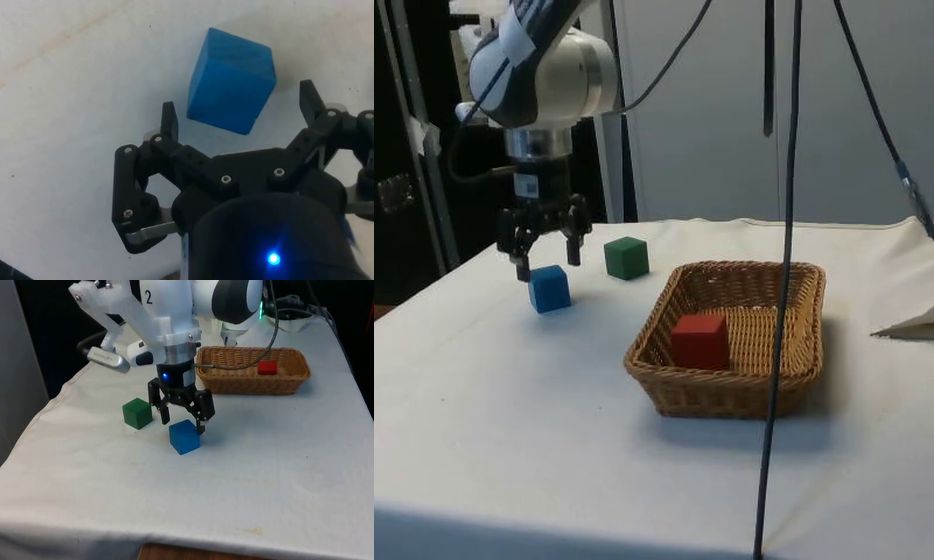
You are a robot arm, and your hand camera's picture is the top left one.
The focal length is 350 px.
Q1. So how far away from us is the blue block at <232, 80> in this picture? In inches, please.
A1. The blue block at <232, 80> sits about 9.1 inches away.

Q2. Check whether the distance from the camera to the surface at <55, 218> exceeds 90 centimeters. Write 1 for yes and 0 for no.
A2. 0

